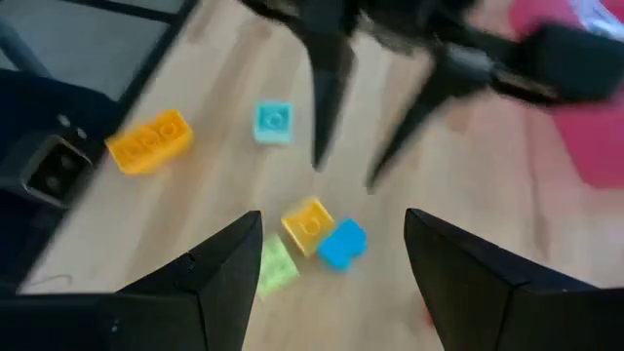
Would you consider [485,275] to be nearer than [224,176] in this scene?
Yes

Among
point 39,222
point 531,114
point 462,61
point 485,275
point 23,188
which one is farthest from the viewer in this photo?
point 531,114

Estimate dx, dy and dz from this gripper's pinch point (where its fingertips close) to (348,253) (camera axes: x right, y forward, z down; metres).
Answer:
(0.016, 0.110, 0.035)

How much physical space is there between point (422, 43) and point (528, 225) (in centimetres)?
19.4

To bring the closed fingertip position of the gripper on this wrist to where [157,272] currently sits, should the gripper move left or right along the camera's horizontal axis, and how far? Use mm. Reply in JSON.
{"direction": "left", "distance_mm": 42}

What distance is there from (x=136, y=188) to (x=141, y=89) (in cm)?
10.9

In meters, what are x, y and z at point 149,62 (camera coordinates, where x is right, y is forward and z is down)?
(-0.167, 0.330, -0.117)

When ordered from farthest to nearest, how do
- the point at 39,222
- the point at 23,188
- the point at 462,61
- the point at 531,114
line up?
1. the point at 531,114
2. the point at 39,222
3. the point at 23,188
4. the point at 462,61

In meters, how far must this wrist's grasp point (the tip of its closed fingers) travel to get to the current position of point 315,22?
0.10

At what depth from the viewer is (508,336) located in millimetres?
60

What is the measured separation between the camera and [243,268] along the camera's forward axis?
0.274ft

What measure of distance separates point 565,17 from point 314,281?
12.52 inches

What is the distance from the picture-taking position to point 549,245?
25.2 centimetres

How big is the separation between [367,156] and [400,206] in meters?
0.05

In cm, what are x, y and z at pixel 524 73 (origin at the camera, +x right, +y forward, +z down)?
(9.8, 14.4, -4.6)

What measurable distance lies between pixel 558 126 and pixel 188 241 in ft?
1.14

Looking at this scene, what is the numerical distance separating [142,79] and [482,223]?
0.34 m

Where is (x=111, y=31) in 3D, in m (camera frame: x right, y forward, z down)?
(-0.907, 1.442, -0.655)

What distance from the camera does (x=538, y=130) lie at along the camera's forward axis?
0.30 meters

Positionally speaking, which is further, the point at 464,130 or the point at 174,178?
the point at 464,130

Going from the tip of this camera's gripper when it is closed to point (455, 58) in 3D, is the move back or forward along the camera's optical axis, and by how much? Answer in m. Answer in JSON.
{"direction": "forward", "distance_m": 0.031}

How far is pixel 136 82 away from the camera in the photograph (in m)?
0.32

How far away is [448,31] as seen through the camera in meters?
0.14

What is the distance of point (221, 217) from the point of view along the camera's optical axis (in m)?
0.26

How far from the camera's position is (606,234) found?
256mm

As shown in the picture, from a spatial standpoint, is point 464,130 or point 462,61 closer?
point 462,61

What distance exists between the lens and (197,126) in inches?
11.73
